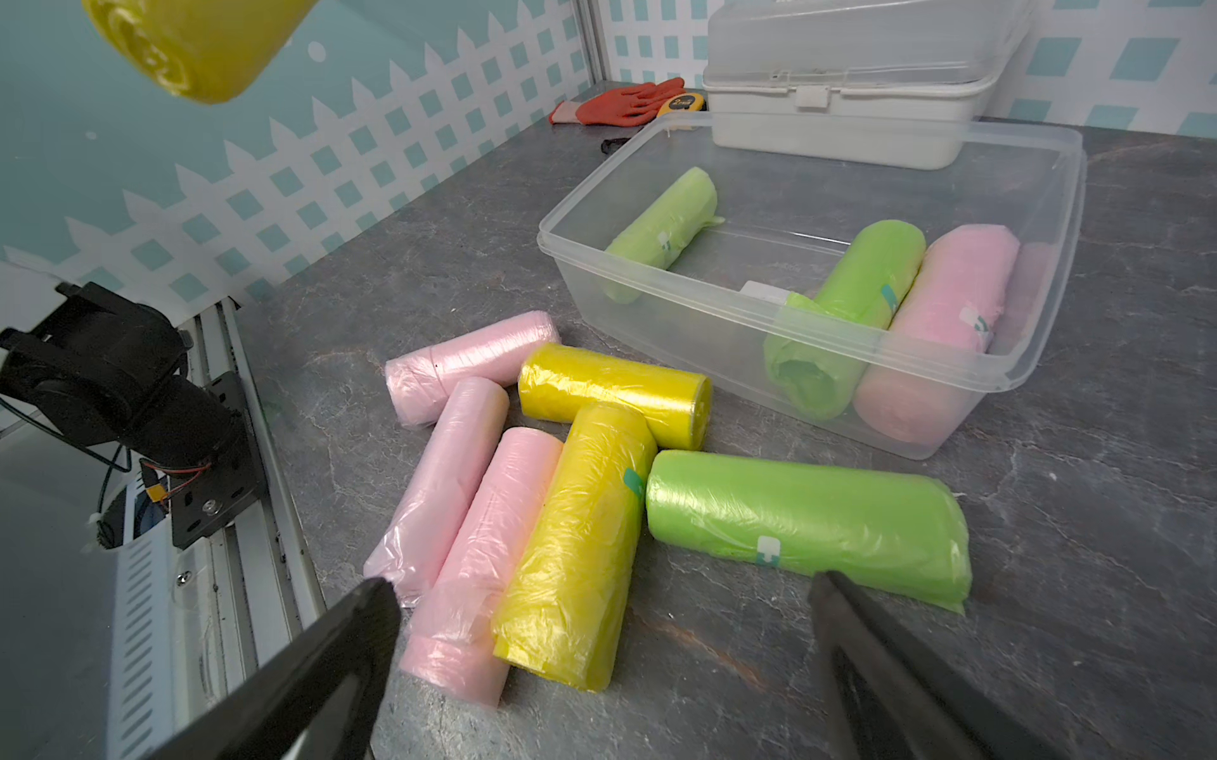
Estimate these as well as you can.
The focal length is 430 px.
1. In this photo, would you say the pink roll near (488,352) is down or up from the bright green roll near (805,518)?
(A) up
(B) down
(A) up
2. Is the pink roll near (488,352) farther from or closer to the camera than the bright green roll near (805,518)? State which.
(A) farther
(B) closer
(A) farther
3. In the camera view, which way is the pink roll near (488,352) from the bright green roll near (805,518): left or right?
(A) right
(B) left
(B) left
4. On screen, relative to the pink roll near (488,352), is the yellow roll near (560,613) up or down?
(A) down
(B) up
(A) down
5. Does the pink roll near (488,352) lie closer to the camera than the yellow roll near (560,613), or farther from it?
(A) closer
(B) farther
(B) farther
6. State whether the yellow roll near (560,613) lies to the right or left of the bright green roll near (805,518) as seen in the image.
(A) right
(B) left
(B) left
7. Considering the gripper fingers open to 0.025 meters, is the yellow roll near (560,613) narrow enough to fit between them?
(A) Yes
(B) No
(B) No
